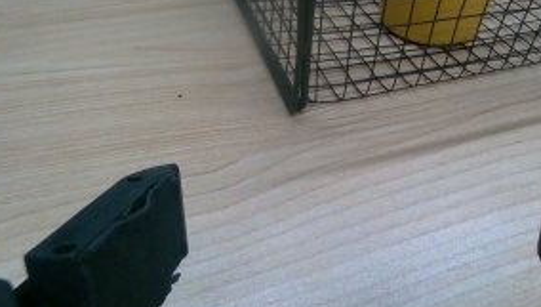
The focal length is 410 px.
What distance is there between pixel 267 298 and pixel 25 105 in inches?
5.61

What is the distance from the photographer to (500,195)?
0.500ft

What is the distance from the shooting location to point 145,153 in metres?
0.173

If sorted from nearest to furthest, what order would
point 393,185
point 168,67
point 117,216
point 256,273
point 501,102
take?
point 117,216 < point 256,273 < point 393,185 < point 501,102 < point 168,67

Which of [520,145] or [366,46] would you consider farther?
[366,46]

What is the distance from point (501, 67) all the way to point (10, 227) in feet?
0.766

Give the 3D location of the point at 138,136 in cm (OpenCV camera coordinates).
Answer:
(-5.4, -0.7, 18.0)

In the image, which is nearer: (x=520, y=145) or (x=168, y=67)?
(x=520, y=145)

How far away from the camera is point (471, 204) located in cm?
15.0

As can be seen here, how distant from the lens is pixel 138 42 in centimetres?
23.2

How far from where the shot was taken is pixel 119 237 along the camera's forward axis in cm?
7.0

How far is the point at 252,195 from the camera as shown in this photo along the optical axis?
15.7cm

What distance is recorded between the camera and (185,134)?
18.1cm

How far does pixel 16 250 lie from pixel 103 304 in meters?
0.097

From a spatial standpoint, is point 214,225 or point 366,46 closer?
point 214,225

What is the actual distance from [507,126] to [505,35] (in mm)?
85

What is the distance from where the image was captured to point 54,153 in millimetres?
175

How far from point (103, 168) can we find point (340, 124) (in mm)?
98

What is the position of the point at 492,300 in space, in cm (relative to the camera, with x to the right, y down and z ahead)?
(7.1, 4.7, 12.3)

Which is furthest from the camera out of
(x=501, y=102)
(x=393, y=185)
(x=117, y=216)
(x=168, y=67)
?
(x=168, y=67)

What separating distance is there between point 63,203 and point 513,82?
21.3cm

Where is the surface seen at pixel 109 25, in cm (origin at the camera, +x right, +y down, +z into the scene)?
(-8.9, -7.2, 24.5)

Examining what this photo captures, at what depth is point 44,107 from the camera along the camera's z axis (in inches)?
7.66
